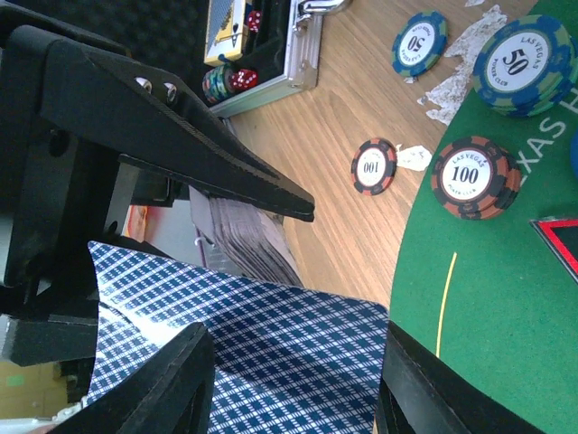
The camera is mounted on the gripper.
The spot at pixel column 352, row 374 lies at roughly 8 centimetres from the camera.
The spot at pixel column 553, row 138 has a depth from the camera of 16 centimetres.
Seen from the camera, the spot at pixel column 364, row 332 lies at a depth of 8 centimetres.
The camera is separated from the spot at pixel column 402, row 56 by 23 centimetres.
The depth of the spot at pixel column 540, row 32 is 15 centimetres.
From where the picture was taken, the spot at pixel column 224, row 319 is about 9 centimetres away.
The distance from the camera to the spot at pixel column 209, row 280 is 9 centimetres.
